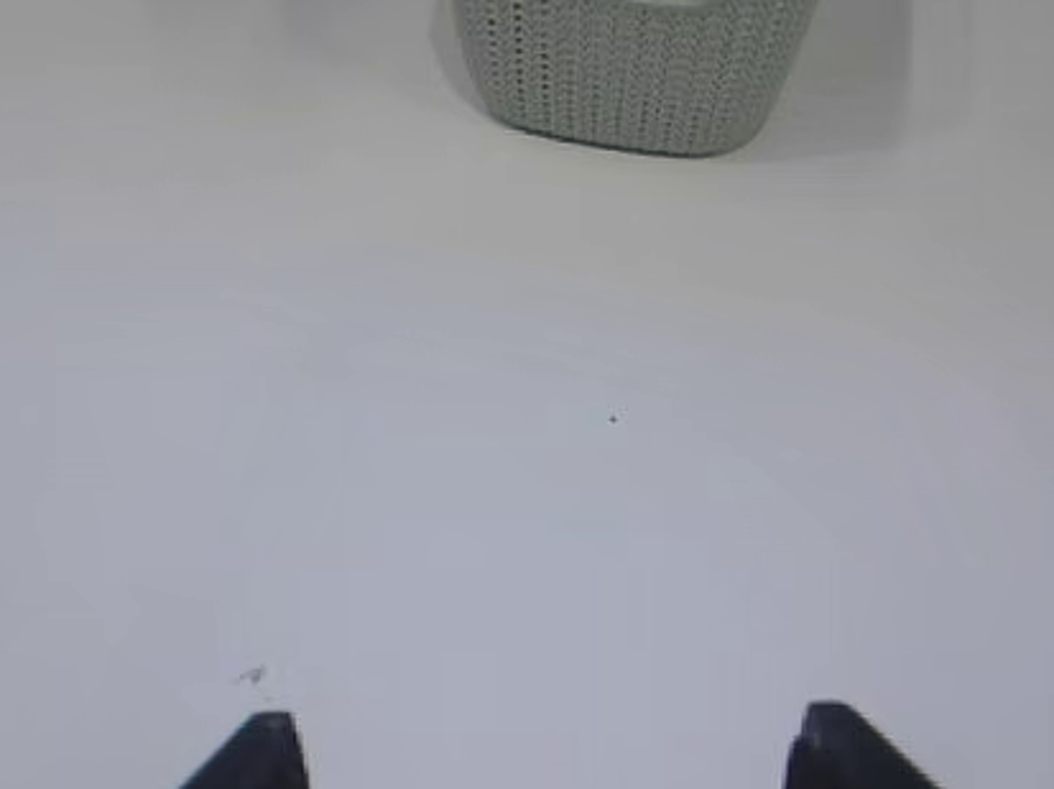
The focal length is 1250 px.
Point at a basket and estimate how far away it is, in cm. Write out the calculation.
Position in the image: (634, 31)
Edges: (458, 37), (802, 37)
Size in the image = 802 - 458 = 344 px
Actual size ≈ 13.5 cm
Distance from the camera = focal length × actual size / size in the image = 1250 × 13.5 / 344 = 49.1 cm
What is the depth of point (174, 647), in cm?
36.9
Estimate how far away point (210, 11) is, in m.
0.572
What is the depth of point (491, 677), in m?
0.367
